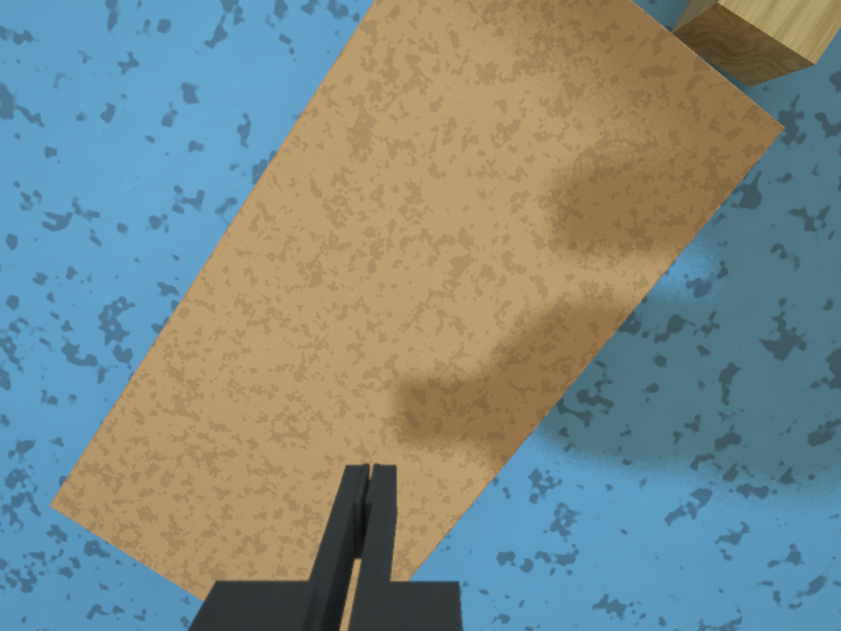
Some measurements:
The approach depth from the fingertips to the box at 414,280 is about 7 cm.
Relative to the gripper, pixel 711,293 is on the right.
The horizontal offset in the image from the tool tip to pixel 796,237 is 17 cm right.
Your fingertips get to pixel 624,191 if you move the hand 7 cm right, 6 cm up and 7 cm forward.
For the fingers to point right at the box at 414,280, the wrist-cam view says move up.
